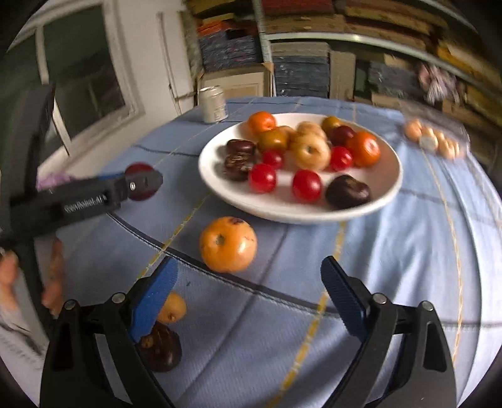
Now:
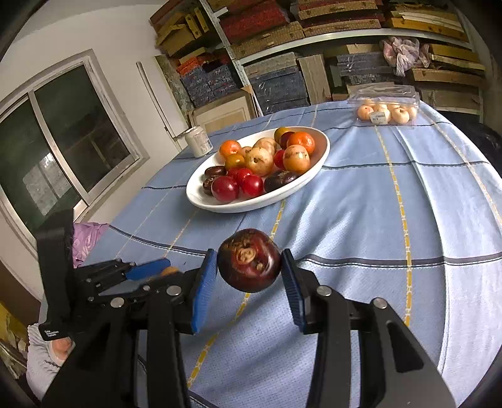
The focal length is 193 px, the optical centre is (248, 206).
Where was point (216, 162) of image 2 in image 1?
[239, 135]
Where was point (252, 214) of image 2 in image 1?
[298, 229]
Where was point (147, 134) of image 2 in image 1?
[148, 89]
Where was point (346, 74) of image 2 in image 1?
[376, 82]
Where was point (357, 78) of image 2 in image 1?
[385, 89]
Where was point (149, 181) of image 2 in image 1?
[141, 139]
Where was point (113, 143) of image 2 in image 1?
[110, 91]
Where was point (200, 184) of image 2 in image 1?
[217, 159]
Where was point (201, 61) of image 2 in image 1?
[226, 26]
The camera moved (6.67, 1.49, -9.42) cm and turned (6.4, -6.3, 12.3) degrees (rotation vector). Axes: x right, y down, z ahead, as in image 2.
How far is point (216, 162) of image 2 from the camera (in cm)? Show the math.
In image 1: (239, 135)
Lens distortion: small
With the camera's turn undone = (239, 135) rotated by (-6.4, 6.3, -12.3) degrees = (248, 160)
Disparity in x = 248 - 216 = 32 px
Pixels from centre = 248 - 248 = 0 px
Depth = (focal length * move right - pixels from centre * move ahead) / disparity = (193 * 6.67 - 0 * (-9.42)) / 32 = (1287.31 - 0) / 32 = 1287.31 / 32 = 40.2 cm
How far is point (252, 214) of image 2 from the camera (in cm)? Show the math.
In image 1: (298, 229)
Lens distortion: small
With the camera's turn undone = (298, 229) rotated by (-6.4, 6.3, -12.3) degrees = (329, 238)
Disparity in x = 329 - 252 = 77 px
Pixels from centre = 329 - 248 = 81 px
Depth = (focal length * move right - pixels from centre * move ahead) / disparity = (193 * 6.67 - 81 * (-9.42)) / 77 = (1287.31 - (-763.02)) / 77 = 2050.33 / 77 = 26.6 cm
